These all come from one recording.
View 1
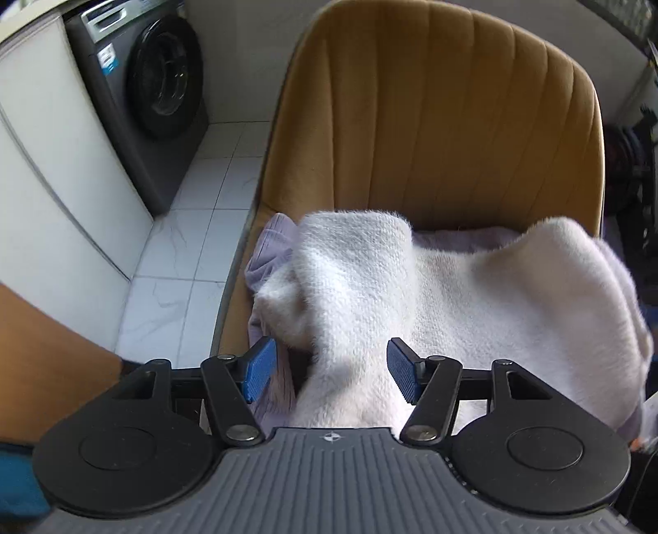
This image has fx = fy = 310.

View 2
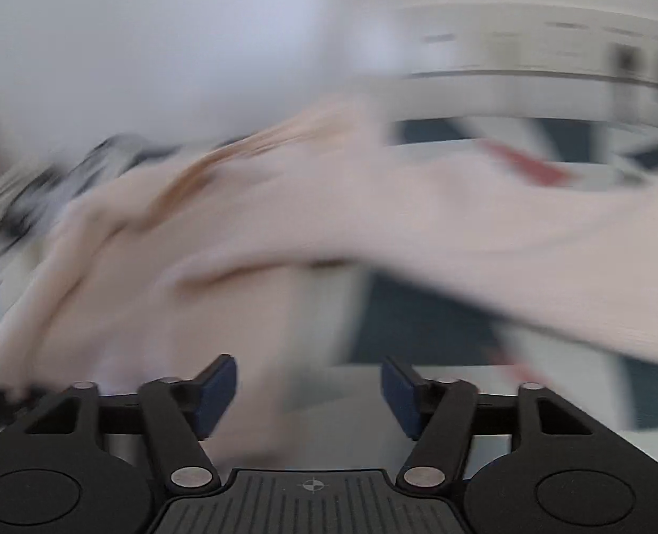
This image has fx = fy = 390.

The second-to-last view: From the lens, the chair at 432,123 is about 290 mm away.
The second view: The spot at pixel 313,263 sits 313 mm from the camera.
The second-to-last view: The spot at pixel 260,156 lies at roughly 1159 mm from the camera.
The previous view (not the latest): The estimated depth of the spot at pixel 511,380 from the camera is 81 mm.
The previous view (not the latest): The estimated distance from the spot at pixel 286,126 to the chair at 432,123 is 154 mm.
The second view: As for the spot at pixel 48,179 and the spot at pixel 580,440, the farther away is the spot at pixel 48,179.
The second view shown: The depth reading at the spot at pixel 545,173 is 333 mm.
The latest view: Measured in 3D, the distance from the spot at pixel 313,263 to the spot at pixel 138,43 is 449 mm.
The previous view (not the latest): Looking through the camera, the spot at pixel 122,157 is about 755 mm away.
